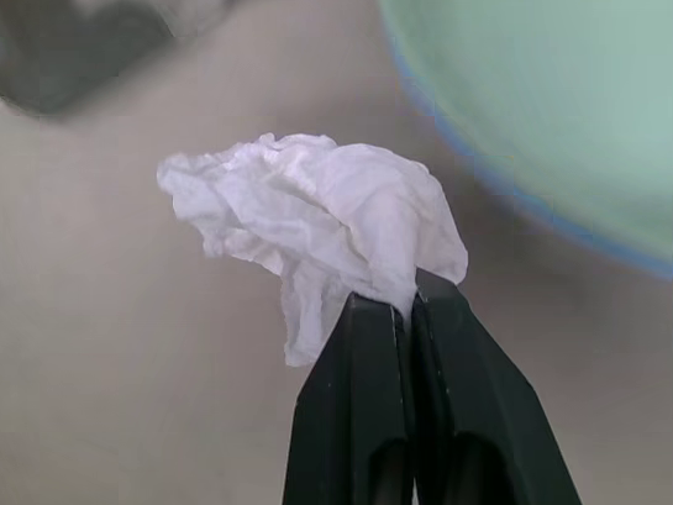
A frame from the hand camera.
**Need depth of the crumpled white tissue at <320, 225> from the camera.**
9.1 centimeters

**4.1 centimeters — is the spot at <397, 308> closer than that to the camera? (Y/N)**
N

**Along the viewing direction, how far away is the spot at <429, 319>?**
7.2 centimeters

